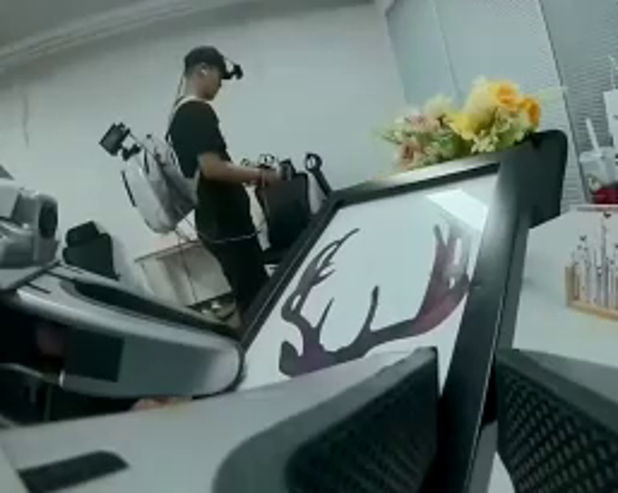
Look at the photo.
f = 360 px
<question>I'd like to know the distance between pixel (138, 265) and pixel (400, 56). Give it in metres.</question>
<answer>about 3.224 metres</answer>
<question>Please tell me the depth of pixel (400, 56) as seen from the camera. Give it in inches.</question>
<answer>about 126.4 inches</answer>
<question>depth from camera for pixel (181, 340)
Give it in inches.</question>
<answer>about 6.5 inches</answer>
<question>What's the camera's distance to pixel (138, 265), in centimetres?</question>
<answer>about 369.3 centimetres</answer>
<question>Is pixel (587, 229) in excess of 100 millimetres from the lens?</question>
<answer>yes</answer>
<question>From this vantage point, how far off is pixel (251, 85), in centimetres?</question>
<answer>about 357.8 centimetres</answer>
